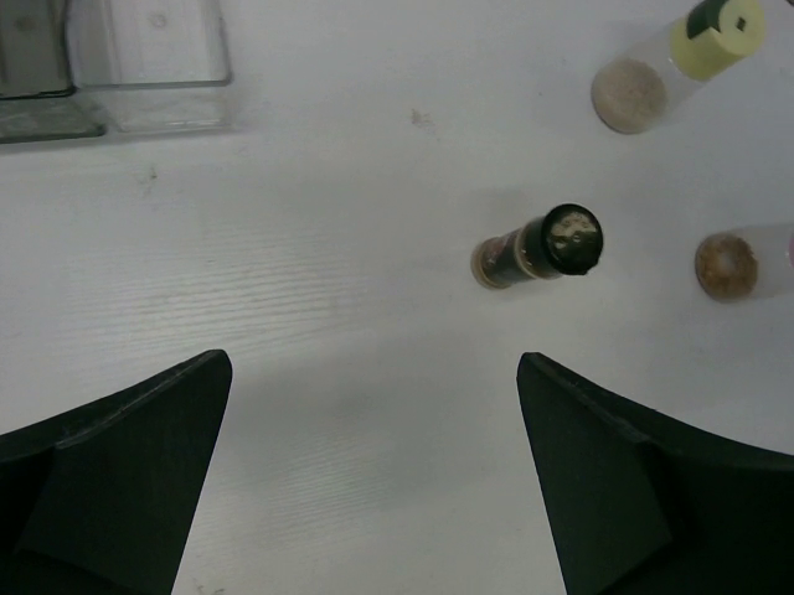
<question>What's the narrow dark black-capped bottle at (558,244)'s width?</question>
<answer>3.4 cm</answer>
<question>What is the distance between the camera and the small yellow-capped spice bottle at (651,77)?</question>
<answer>34.5 cm</answer>
